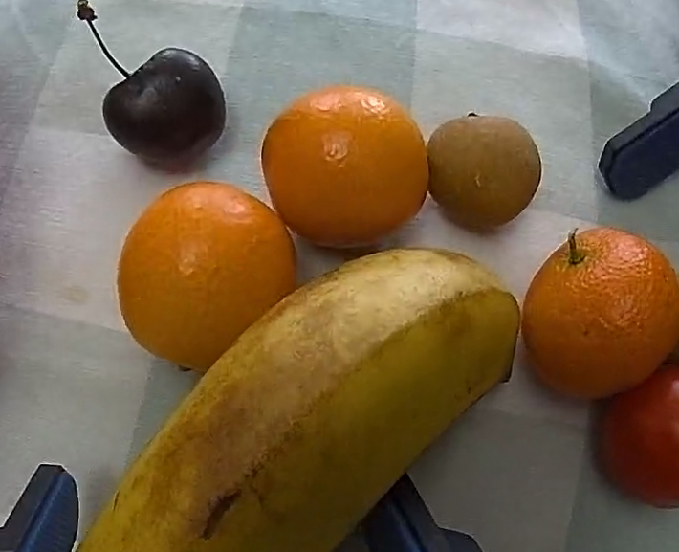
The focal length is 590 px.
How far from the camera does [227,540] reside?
0.084 meters

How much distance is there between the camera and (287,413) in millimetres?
89

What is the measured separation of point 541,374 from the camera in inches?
4.91

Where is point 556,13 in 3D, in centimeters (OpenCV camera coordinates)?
(7.3, -8.4, 17.0)

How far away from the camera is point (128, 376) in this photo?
0.440 ft

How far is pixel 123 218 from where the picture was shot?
0.146 metres

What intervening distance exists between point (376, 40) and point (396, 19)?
1.1 cm

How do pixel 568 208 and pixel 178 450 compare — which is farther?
pixel 568 208

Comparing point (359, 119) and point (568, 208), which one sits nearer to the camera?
point (359, 119)

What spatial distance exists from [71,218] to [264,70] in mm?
68

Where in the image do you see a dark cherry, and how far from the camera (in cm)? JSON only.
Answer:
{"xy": [163, 106], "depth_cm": 13.5}

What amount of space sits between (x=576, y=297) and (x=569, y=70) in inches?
3.37

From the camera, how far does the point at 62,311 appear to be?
0.138 metres

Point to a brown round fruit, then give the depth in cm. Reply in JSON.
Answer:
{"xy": [485, 171], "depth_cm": 12.8}

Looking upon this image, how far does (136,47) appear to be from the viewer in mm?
164

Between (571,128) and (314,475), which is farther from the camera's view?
(571,128)

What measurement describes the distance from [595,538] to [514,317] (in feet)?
0.200

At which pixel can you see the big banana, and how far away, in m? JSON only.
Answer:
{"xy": [256, 509], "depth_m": 0.085}

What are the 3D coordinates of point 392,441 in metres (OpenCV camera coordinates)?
(0.009, 0.027, 0.097)

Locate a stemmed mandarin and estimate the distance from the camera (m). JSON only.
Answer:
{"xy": [601, 312], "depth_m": 0.110}

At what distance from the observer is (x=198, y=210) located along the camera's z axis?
4.49 inches
